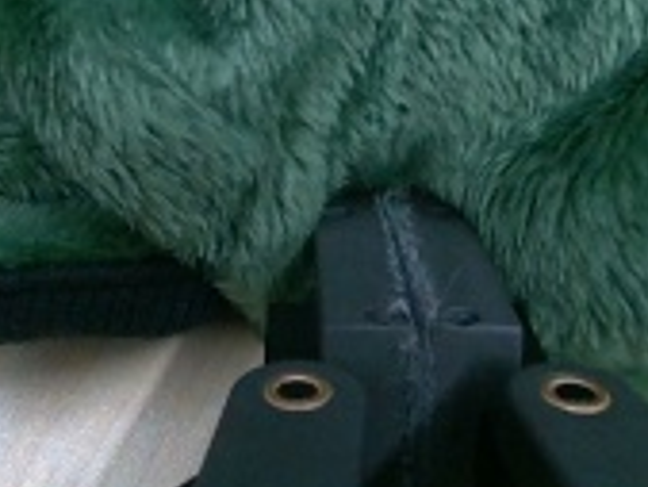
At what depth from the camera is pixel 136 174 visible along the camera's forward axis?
96 millimetres

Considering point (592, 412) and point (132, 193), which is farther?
point (132, 193)

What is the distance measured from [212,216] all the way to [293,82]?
0.019 metres

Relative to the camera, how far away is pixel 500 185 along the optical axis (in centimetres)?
8.5

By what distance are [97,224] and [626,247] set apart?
0.204 feet

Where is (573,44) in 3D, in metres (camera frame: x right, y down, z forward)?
(0.025, -0.020, 0.085)

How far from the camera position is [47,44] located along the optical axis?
0.296ft

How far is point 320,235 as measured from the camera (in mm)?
88

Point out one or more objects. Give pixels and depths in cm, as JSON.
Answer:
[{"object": "green plush toy", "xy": [569, 36], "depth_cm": 8.5}]

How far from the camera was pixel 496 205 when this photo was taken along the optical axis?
8.6 centimetres

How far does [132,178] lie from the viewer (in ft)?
0.314

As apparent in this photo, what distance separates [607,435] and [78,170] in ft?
0.206

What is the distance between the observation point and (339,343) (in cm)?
7.7

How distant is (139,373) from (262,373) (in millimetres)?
42

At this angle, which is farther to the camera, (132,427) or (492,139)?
(132,427)

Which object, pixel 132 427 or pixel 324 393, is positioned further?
pixel 132 427

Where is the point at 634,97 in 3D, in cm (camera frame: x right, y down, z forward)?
(3.0, -1.4, 8.1)

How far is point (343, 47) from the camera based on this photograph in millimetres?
95
